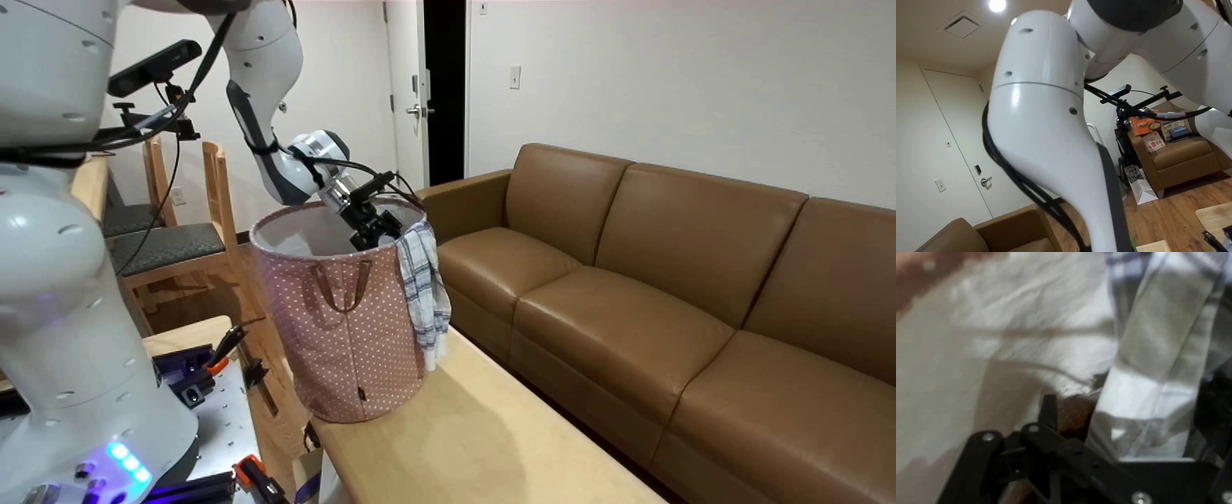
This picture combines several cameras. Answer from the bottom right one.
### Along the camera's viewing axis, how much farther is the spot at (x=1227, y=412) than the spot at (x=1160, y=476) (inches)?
1.6 inches

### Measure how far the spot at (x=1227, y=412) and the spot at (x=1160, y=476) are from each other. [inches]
2.7 inches

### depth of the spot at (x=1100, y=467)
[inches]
3.3 inches

